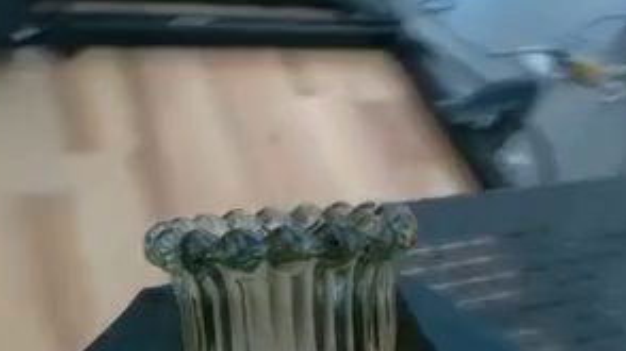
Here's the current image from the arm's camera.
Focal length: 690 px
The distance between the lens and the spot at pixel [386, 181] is 50 centimeters.
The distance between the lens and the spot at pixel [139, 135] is 44 centimeters.
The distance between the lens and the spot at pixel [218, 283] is 9 centimeters.
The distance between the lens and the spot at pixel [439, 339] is 9 centimeters.
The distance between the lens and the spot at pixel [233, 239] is 9 centimeters.
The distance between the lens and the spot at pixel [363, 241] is 9 centimeters.
